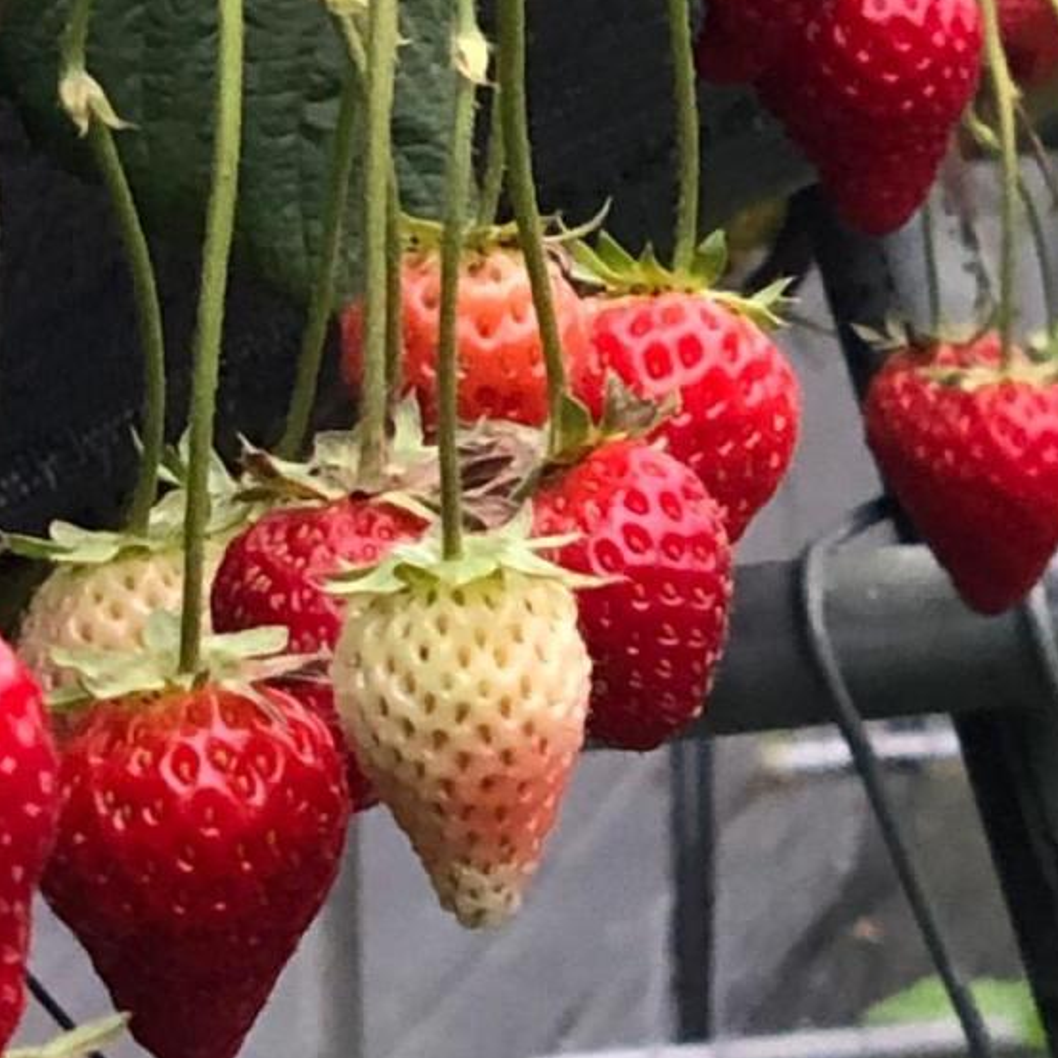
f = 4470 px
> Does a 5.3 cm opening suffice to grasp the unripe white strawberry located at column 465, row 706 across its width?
yes
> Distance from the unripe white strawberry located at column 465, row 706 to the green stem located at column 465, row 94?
~7.0 cm
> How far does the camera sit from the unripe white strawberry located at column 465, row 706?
~47.9 cm
